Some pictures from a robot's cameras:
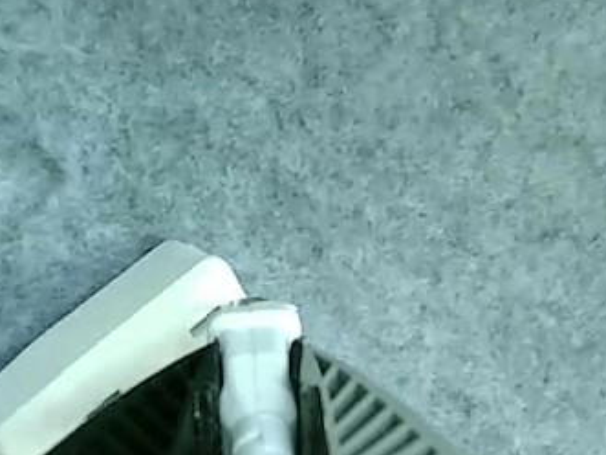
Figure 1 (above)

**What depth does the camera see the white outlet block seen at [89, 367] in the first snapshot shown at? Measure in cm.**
The camera is 13.2 centimetres from the white outlet block seen at [89, 367] in the first snapshot shown.

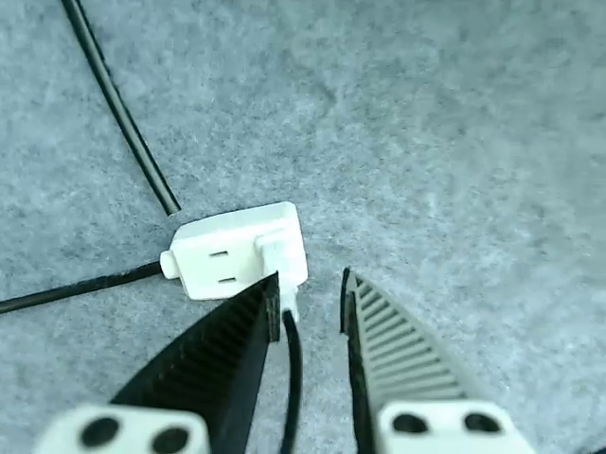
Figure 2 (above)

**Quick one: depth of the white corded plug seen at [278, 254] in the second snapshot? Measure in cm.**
14.5 centimetres or so.

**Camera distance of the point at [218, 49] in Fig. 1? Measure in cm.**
The depth is 13.9 centimetres.

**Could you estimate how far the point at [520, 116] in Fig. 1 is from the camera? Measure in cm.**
Maybe 15.9 centimetres.

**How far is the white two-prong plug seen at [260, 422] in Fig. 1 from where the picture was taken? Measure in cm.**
12.0 centimetres, roughly.

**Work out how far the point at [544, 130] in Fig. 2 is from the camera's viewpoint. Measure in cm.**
The depth is 16.4 centimetres.

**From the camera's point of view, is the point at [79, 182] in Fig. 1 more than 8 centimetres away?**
Yes.

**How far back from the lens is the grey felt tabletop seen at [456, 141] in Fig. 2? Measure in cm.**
I'd say 16.4 centimetres.

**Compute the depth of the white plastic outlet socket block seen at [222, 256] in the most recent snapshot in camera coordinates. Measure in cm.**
Close to 16.0 centimetres.

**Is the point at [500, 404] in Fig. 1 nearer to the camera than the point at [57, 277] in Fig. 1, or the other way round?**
That's the point at [57, 277] in Fig. 1.

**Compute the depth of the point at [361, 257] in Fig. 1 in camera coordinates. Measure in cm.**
Approximately 15.6 centimetres.

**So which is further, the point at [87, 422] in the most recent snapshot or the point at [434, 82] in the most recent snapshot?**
The point at [434, 82] in the most recent snapshot is further away.

